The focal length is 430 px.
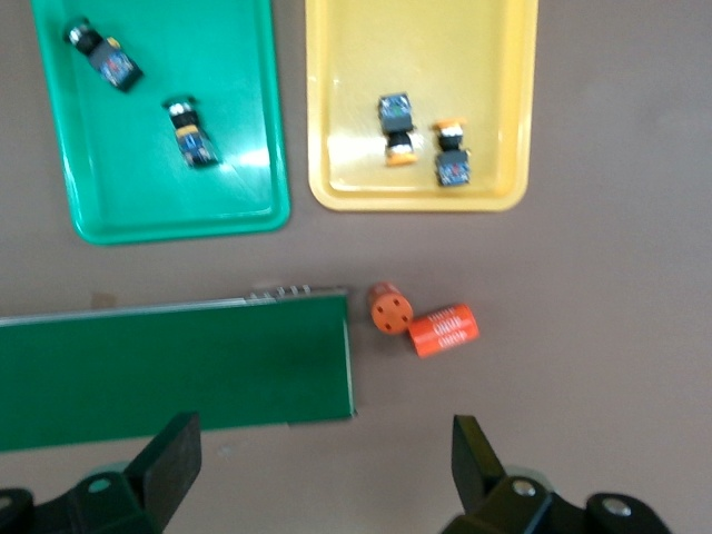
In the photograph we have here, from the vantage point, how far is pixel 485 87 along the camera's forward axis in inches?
20.91

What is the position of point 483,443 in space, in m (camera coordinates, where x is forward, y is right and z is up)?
(0.127, 0.037, -0.052)

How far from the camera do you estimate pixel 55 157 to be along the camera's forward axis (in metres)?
0.509

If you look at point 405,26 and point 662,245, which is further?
point 662,245

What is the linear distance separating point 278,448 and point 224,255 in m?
0.275

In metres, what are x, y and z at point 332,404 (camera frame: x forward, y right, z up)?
(0.510, -0.032, -0.161)

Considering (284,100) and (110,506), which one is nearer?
(110,506)

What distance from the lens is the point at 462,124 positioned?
1.761ft

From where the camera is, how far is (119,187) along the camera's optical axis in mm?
519

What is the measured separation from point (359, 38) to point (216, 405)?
46.6 cm

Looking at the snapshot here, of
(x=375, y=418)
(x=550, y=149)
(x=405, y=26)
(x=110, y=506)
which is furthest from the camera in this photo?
(x=375, y=418)

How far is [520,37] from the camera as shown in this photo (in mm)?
510

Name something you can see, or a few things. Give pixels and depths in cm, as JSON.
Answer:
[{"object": "green tray", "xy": [167, 207], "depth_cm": 52.7}, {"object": "yellow tray", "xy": [478, 66], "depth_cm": 52.6}]

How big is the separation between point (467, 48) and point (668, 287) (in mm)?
423

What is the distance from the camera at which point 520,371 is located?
595mm

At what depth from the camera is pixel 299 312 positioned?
1.604 ft

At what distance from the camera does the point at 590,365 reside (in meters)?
0.600

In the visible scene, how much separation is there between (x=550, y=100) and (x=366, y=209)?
27.1 cm
